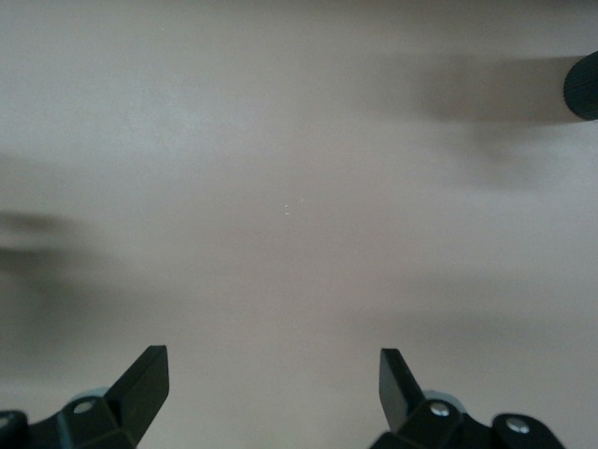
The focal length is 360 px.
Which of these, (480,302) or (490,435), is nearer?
(490,435)

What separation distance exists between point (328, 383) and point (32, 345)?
1.715 ft

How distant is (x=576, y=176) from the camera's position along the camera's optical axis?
1.835ft

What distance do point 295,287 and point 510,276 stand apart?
350 mm

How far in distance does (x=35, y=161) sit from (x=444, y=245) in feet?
2.229

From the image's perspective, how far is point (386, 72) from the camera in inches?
21.68

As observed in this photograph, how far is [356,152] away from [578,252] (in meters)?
0.391

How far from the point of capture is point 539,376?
0.602 metres

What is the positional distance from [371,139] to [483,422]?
516 mm

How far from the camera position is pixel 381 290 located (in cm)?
59.4

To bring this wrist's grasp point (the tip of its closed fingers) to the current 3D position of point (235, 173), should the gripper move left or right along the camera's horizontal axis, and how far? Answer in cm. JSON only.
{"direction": "left", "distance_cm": 9.4}

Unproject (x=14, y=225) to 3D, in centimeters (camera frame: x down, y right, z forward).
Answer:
(0.0, -48.3, 60.2)

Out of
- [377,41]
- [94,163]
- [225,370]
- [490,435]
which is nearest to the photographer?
[490,435]

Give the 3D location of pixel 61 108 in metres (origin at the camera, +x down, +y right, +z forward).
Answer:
(-0.188, -0.386, 0.575)

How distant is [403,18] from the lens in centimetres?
54.0

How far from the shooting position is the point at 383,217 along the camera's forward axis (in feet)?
1.898

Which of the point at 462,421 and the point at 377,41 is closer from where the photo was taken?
the point at 462,421

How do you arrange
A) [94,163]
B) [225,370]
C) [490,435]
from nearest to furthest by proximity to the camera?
[490,435], [94,163], [225,370]

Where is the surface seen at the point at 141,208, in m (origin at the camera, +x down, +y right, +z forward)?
(-0.029, -0.262, 0.591)

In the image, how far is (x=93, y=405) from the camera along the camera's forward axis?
0.106 metres

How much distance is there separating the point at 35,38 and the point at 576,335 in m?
0.991

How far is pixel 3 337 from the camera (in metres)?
0.628

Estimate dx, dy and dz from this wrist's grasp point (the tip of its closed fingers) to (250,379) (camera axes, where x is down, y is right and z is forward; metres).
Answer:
(0.205, -0.076, 0.458)

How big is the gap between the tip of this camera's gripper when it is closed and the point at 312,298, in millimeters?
441

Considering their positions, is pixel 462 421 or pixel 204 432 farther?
pixel 204 432

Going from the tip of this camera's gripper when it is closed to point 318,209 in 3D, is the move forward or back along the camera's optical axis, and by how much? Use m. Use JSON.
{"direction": "forward", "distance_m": 0.417}

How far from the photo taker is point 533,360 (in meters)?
0.599
